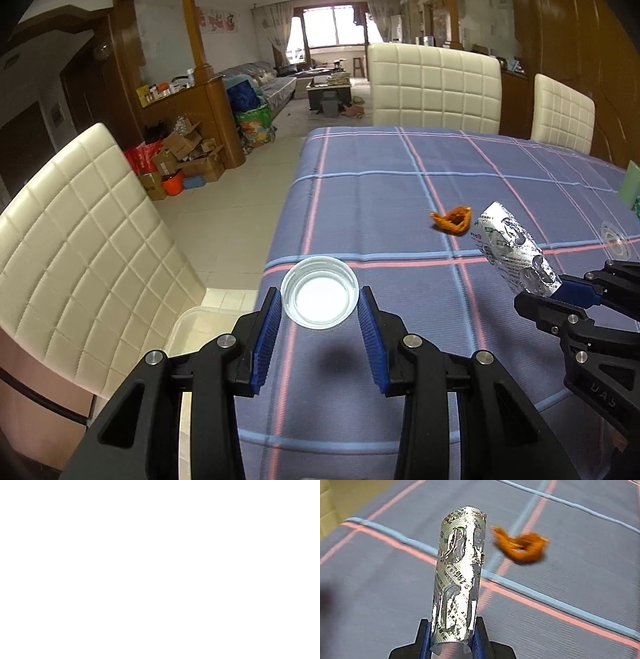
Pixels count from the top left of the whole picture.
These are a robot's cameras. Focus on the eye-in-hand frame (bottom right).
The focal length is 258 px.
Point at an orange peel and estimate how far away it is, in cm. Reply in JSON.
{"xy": [522, 545], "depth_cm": 24.2}
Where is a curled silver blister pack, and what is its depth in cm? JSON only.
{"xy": [458, 570], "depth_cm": 11.5}
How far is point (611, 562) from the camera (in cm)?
23.6
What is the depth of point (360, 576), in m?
0.231
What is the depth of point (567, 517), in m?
0.286
